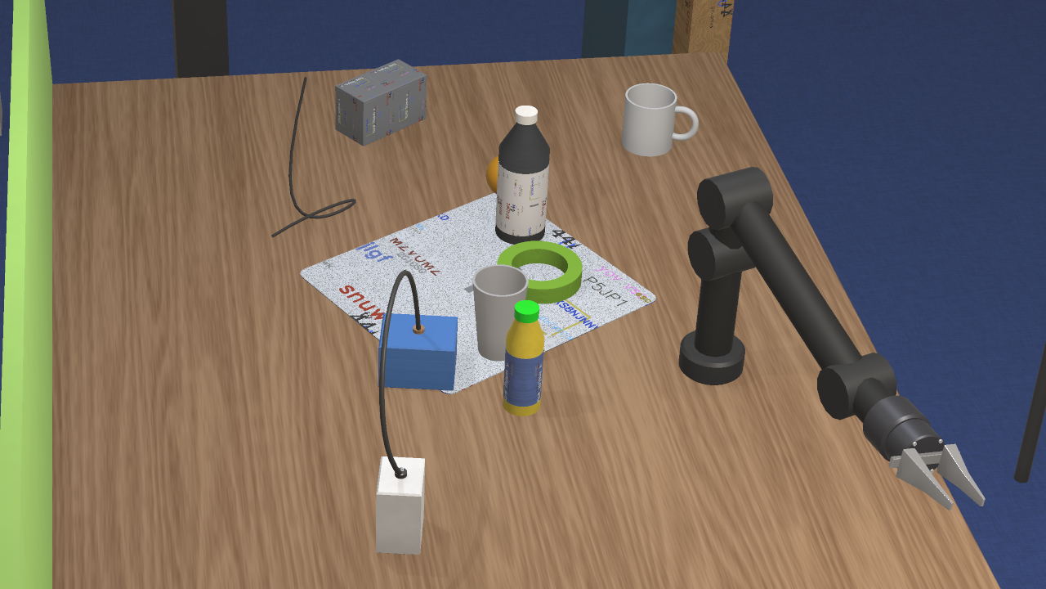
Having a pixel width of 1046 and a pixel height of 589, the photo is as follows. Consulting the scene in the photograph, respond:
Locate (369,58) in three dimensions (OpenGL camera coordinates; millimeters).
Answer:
(-380, 585, -5244)

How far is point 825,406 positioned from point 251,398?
2.312 ft

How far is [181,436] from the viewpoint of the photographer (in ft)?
8.363

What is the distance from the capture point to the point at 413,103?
123.96 inches

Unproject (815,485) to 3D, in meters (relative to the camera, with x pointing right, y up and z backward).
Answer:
(0.350, -0.228, -2.528)

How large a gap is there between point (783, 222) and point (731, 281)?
1.364 ft

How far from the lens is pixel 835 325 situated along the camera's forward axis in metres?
2.475

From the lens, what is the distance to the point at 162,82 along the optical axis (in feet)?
10.628

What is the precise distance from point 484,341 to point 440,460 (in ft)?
0.694

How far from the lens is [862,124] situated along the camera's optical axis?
508.8 cm

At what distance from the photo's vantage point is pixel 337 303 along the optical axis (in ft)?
9.138

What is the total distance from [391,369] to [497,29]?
288.2 centimetres

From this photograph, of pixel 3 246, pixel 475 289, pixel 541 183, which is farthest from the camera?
pixel 3 246

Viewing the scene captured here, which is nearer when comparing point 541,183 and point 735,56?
point 541,183

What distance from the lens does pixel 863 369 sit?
2.448m

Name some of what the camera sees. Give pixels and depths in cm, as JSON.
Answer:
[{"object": "bottle", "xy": [522, 181], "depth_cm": 285.6}]

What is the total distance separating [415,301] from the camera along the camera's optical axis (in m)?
2.558

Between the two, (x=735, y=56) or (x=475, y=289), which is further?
(x=735, y=56)
